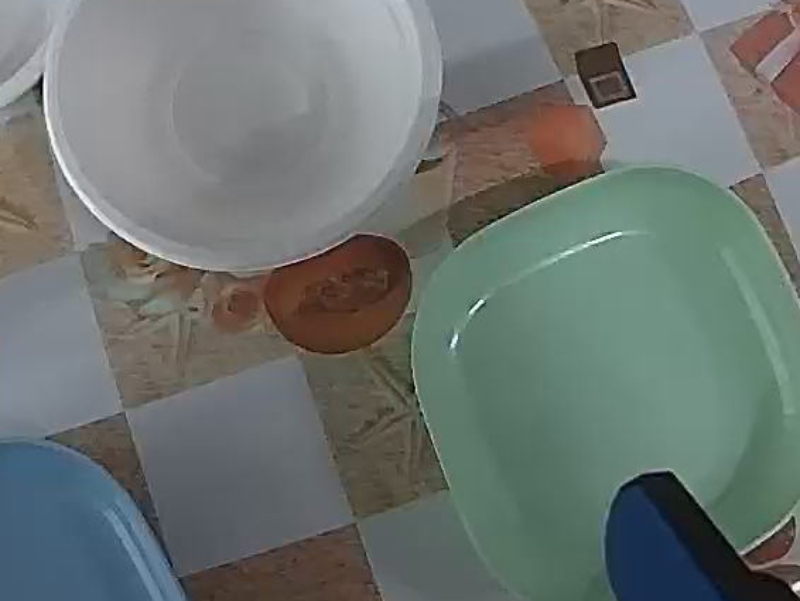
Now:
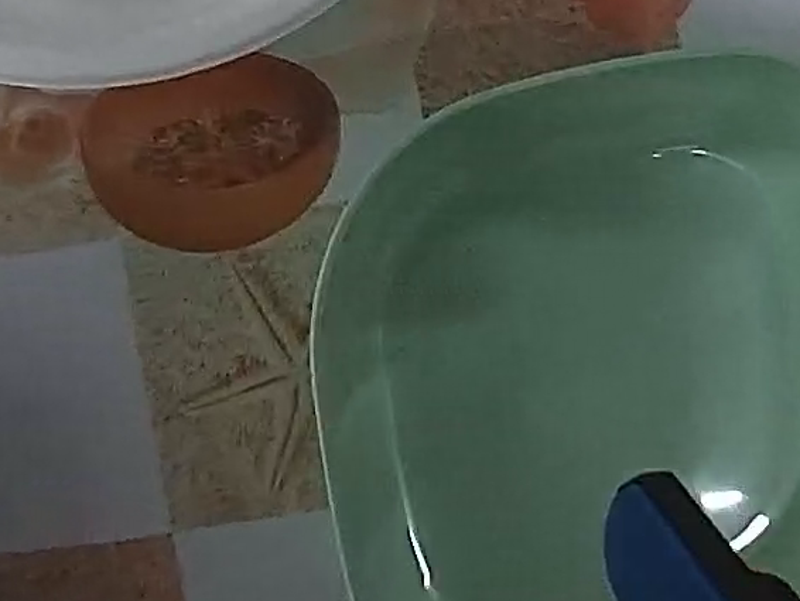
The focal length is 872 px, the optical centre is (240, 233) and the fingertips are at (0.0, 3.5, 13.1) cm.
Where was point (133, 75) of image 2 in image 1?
[288, 259]
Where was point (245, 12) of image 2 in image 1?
[345, 211]
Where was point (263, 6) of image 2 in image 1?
[355, 207]
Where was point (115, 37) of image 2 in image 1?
[272, 238]
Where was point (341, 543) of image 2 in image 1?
[461, 510]
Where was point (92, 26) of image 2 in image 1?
[257, 233]
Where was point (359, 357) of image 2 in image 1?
[448, 397]
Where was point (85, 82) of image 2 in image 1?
[261, 267]
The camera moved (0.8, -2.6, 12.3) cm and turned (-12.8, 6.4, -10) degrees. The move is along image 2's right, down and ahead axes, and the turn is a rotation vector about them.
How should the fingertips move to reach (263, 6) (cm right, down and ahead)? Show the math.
In image 1: (355, 207)
Lens distortion: too large to triangulate
Depth by eye ≈ 13.8 cm
Right of the camera = (x - centre x) × depth / focal length = (263 - 240) × 13.8 / 872 = 0.4 cm
Down from the camera = (y - centre y) × depth / focal length = (6 - 233) × 13.8 / 872 = -3.6 cm
Offset = (right, down, depth) - fingertips = (0.4, -3.6, 13.8) - (0.0, 3.5, 13.1) = (0.4, -7.1, 0.7) cm
Between the fingers? no
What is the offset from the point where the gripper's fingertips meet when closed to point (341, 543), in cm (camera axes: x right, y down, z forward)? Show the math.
In image 1: (461, 510)
Lens distortion: significant, but it mostly cancels in the depth
With the camera's turn undone = (461, 510) rotated by (12.8, -6.4, 10) degrees = (321, 327)
Disparity in y = 327 - 543 = -216 px
Pixels from centre = 327 - 233 = 94 px
Depth = (focal length × move down - pixels from centre × move ahead) / disparity = (872 × (-2.6) - 94 × 12.3) / (-216) = (-2267.2 - 1156.2) / (-216) = -3423.4 / (-216) = 15.8 cm
Right of the camera ≈ 1.9 cm
Down from the camera ≈ 6.0 cm
Offset = (right, down, depth) - fingertips = (1.9, 6.0, 15.8) - (0.0, 3.5, 13.1) = (1.9, 2.5, 2.7) cm
Between the fingers? no
